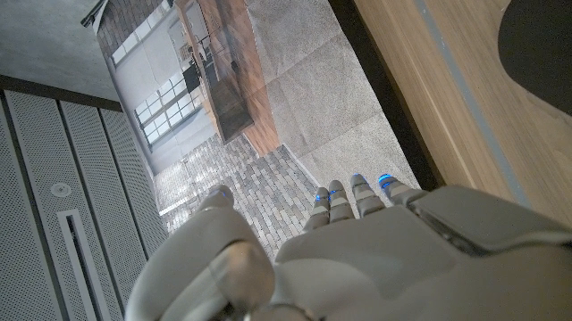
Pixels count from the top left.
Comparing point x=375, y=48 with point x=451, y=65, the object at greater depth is point x=375, y=48.
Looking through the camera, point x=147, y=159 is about 731 millimeters away.
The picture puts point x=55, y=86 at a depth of 1173 millimeters.
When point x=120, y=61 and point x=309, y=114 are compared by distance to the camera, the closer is point x=309, y=114.
